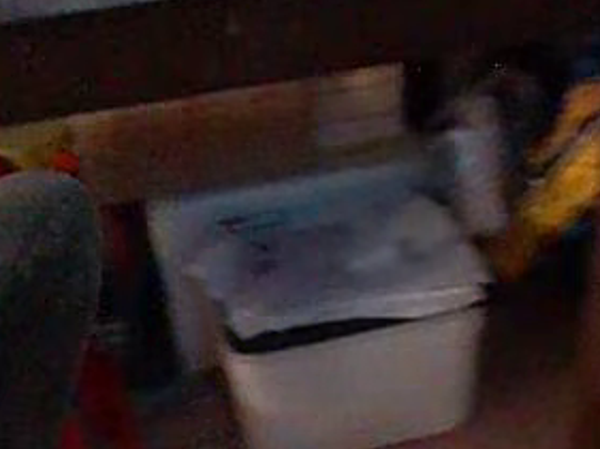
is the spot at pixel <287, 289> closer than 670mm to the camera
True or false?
False.

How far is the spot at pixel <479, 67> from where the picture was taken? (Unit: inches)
42.3

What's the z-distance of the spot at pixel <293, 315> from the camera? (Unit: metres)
0.973

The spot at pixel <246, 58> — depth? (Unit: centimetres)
55.5

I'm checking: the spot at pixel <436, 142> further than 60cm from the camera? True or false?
True.

